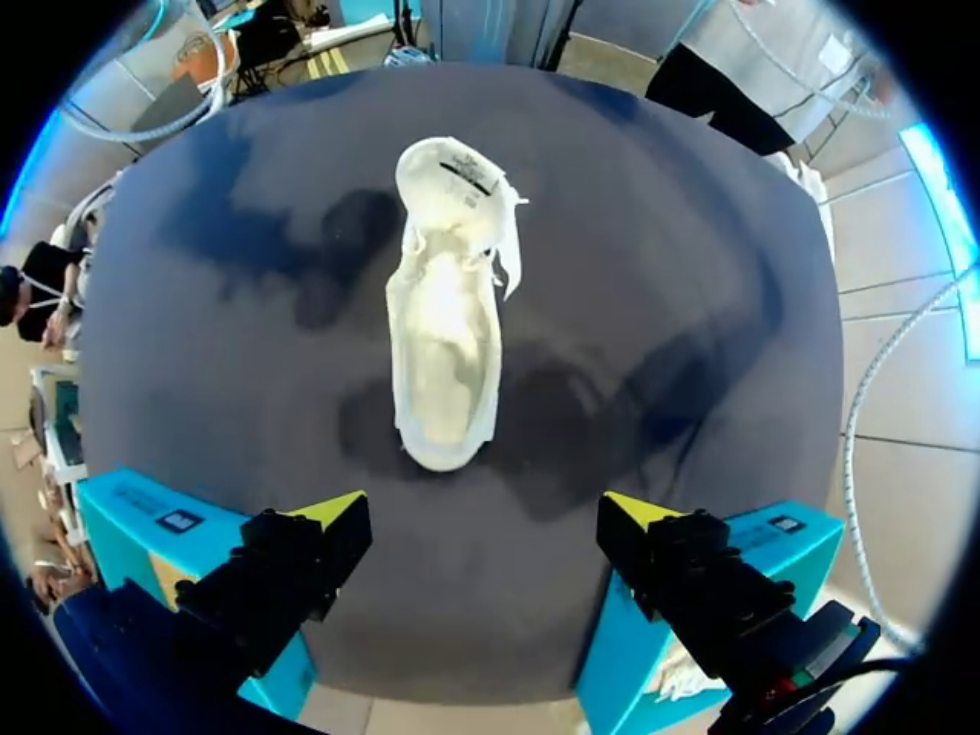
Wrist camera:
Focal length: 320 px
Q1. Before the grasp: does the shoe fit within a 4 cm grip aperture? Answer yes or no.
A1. no

